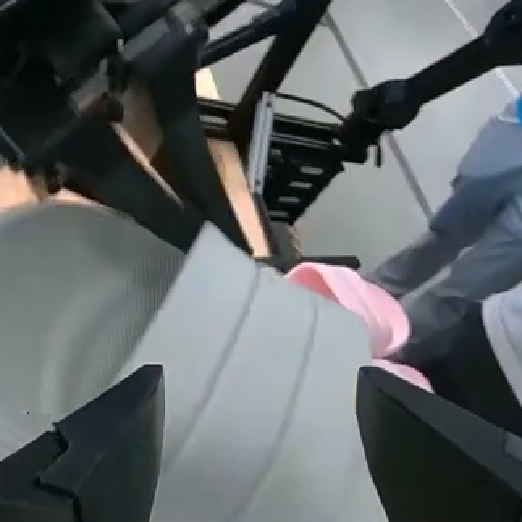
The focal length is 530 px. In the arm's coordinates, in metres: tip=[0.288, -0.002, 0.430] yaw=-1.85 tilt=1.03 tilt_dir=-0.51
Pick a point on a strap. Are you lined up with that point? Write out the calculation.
Strap: pixel (251, 380)
Spot straight below the gripper: (200, 451)
Offset right in the image: about 0.011 m
Offset up in the image: about 0.019 m
Image right, in the arm's axes = (cos(yaw), sin(yaw)) = (cos(-1.85), sin(-1.85)) = (-0.276, -0.961)
Image up, in the arm's axes = (-sin(yaw), cos(yaw)) = (0.961, -0.276)
Move = offset right * image right + offset up * image up = 0.011 * (-0.276, -0.961) + 0.019 * (0.961, -0.276) = (0.015, -0.016) m
Goal = tip + move = (0.288, -0.002) + (0.015, -0.016) = (0.303, -0.018) m
Length of the move = sqrt(0.015^2 + (-0.016)^2) = 0.022 m
Lined up (within 0.02 m)? 0.022 >= 0.02, so no
